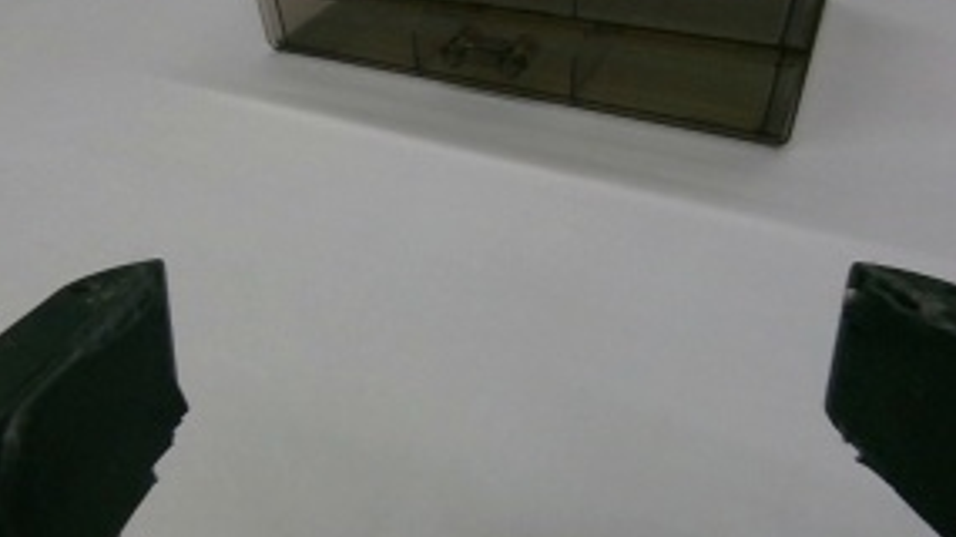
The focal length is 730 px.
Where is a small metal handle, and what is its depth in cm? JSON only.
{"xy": [508, 52], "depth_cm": 29.0}
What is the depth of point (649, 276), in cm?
22.1
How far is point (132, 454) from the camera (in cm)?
7.5
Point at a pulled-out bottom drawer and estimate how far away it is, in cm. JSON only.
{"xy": [685, 82], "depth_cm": 26.3}
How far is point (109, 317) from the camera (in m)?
0.07
